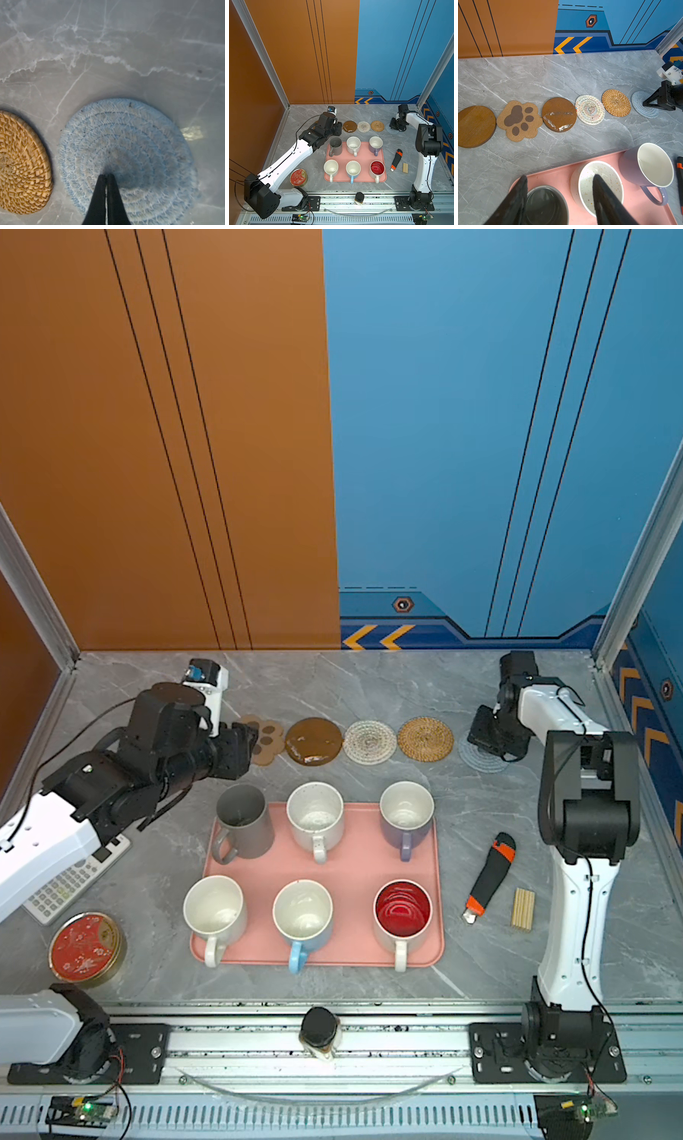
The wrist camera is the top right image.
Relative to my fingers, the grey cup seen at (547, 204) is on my left.
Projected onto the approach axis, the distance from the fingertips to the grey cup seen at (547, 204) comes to 10.5 cm.
